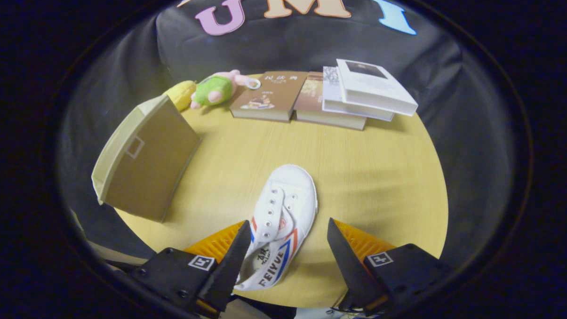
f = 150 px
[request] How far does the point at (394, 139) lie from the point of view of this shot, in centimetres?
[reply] 29.5 cm.
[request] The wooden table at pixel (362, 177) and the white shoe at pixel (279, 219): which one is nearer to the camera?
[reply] The white shoe.
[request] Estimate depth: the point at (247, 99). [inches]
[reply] 15.7 in.
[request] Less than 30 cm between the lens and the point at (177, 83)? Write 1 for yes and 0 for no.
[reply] 0
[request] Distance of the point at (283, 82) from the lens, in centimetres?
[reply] 44.1 cm.
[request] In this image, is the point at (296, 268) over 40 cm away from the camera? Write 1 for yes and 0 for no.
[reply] 0
